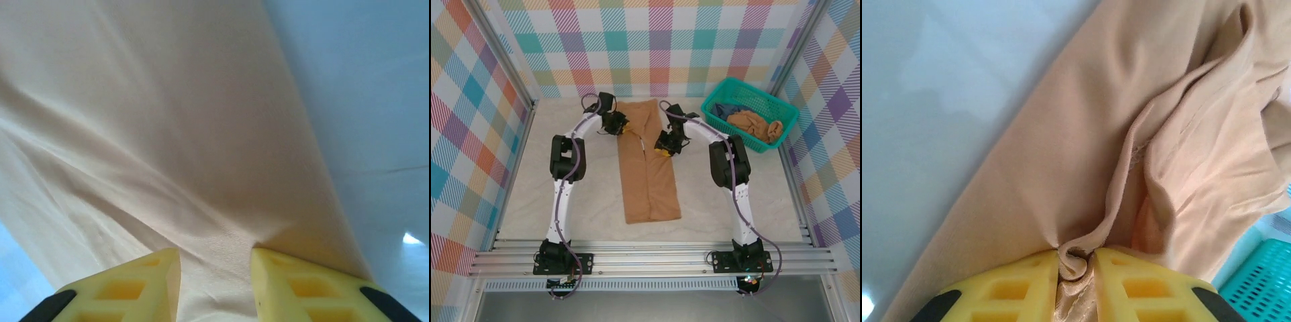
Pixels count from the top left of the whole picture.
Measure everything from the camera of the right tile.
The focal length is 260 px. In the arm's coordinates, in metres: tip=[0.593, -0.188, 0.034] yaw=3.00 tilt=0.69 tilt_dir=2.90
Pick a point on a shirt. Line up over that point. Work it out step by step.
Shirt: at (1063, 155)
Going straight down, the gripper lands at: (1074, 261)
Gap right in the picture ≈ 0.003 m
Gap up in the picture ≈ 0.038 m
Picture right, in the arm's axes = (cos(yaw), sin(yaw)) = (cos(3.00), sin(3.00)) = (-0.990, 0.141)
Picture up, in the arm's axes = (-sin(yaw), cos(yaw)) = (-0.141, -0.990)
Move = gap right * picture right + gap up * picture up = 0.003 * (-0.990, 0.141) + 0.038 * (-0.141, -0.990) = (-0.008, -0.037) m
New position = tip + move = (0.593, -0.188) + (-0.008, -0.037) = (0.585, -0.225) m
Length of the move = sqrt((-0.008)^2 + (-0.037)^2) = 0.038 m
Lined up to begin with (within 0.02 m)? 0.038 >= 0.02, so no
